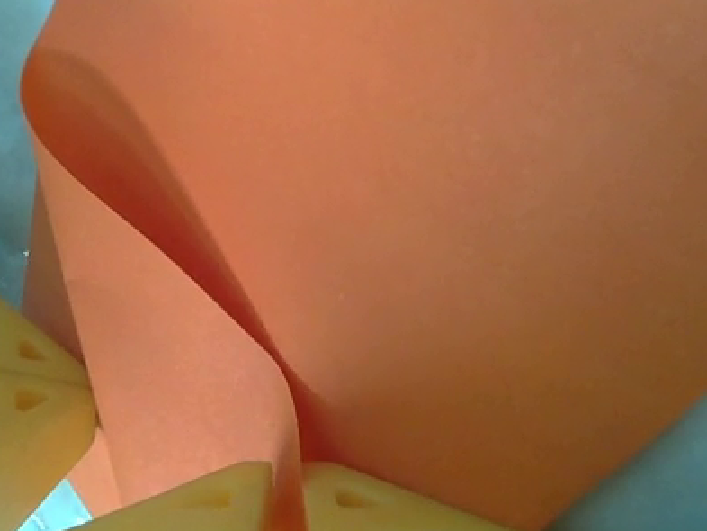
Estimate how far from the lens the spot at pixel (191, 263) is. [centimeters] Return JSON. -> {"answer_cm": 9.9}
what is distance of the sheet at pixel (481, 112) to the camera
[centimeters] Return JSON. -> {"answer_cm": 6.6}
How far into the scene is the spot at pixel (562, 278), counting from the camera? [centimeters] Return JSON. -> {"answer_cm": 6.6}
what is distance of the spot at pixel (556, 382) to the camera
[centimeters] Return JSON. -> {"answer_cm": 7.0}
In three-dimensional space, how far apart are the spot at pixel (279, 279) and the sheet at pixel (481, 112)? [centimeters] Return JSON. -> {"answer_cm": 3.5}
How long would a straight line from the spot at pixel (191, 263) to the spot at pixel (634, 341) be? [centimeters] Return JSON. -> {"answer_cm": 5.9}
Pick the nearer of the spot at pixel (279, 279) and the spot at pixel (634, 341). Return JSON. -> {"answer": "spot at pixel (634, 341)"}
